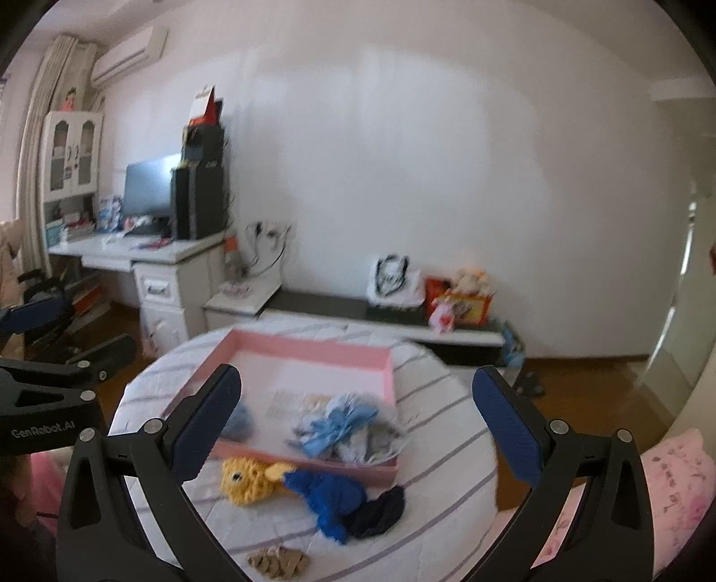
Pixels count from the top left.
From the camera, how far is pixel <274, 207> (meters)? 1.523 m.
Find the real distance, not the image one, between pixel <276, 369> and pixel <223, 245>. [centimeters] 124.9 cm.
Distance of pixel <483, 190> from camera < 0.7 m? No.
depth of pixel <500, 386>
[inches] 3.3 in.
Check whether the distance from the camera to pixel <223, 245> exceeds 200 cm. No.
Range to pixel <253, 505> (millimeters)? 224 mm.
